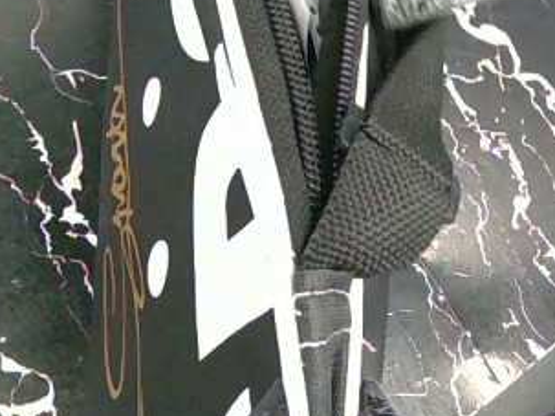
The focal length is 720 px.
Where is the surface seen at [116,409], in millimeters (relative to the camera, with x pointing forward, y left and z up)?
(260, 59, -74)

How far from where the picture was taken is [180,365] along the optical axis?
19.5cm

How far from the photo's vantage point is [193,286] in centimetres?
19.1

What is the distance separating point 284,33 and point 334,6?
0.078ft

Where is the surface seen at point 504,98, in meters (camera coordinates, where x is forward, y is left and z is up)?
(0.429, -0.136, 0.065)

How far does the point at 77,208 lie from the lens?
34.4 cm

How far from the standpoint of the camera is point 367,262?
0.406 ft

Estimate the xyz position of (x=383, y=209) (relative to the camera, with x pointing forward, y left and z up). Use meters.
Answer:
(0.127, -0.019, 0.000)

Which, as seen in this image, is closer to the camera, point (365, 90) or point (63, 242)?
point (365, 90)

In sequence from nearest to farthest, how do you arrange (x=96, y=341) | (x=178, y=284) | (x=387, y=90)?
(x=387, y=90) → (x=178, y=284) → (x=96, y=341)

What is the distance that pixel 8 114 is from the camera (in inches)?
13.67

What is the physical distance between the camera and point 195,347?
184 mm

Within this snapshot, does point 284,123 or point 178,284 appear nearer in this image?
point 284,123

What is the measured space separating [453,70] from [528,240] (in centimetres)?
10.9

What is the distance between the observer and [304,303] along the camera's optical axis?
117 mm

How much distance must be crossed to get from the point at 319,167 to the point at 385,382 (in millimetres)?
256

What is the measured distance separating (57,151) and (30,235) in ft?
0.139

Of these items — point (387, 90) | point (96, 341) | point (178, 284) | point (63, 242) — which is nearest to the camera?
point (387, 90)

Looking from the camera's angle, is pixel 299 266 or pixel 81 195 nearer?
pixel 299 266

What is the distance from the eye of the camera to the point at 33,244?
1.097 ft

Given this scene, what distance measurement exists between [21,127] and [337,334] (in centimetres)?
26.9

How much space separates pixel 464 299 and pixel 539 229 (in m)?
0.068

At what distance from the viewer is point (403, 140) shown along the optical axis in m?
0.136
